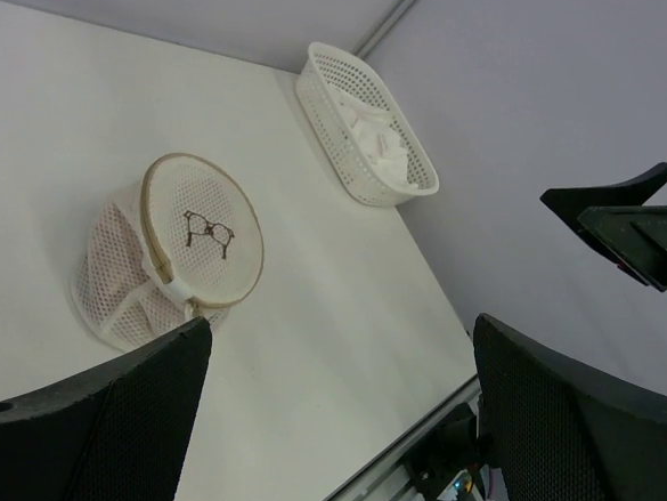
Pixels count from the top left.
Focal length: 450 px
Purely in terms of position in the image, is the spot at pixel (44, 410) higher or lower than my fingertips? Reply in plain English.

The spot at pixel (44, 410) is lower in the image.

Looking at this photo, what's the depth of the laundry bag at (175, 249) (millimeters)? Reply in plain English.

From the viewpoint of this photo, the laundry bag at (175, 249) is 407 mm away.

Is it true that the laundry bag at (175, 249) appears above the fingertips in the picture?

Yes.

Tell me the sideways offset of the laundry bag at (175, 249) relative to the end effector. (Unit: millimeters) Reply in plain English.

The off-center distance of the laundry bag at (175, 249) from the gripper centerline is 151 mm left.

